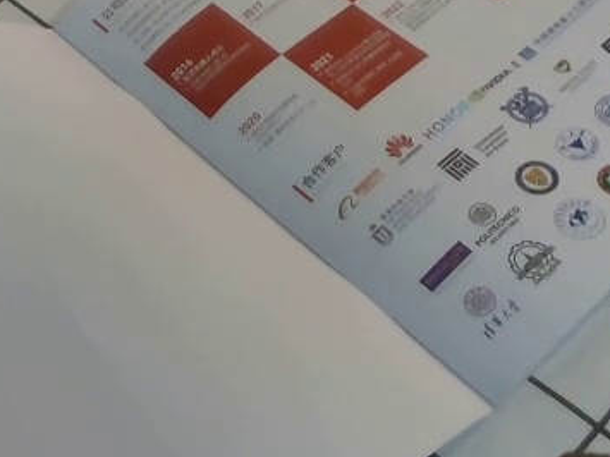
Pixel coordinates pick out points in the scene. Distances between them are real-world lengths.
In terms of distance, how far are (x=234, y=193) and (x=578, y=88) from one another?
0.518ft

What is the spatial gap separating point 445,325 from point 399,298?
2.3 centimetres

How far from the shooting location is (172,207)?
0.475 meters

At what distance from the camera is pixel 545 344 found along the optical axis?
0.423 metres

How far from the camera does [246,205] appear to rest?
47.2 cm

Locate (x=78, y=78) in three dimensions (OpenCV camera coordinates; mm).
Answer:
(-113, -75, 514)

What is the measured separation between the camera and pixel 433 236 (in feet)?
1.475

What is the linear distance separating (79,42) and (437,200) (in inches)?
8.00

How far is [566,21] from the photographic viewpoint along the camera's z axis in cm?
49.0

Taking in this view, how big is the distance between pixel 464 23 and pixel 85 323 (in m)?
0.224

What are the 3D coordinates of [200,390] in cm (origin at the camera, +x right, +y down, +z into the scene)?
(-4.3, 6.7, 42.4)

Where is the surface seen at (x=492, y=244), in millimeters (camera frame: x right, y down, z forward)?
(78, 7, 444)

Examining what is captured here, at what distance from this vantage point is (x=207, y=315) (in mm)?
446

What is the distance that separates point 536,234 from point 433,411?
0.087 m

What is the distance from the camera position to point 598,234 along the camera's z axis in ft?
1.443

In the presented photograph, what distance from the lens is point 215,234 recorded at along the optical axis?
467 mm

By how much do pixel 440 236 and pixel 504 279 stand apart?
0.032 meters

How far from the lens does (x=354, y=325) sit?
440 millimetres
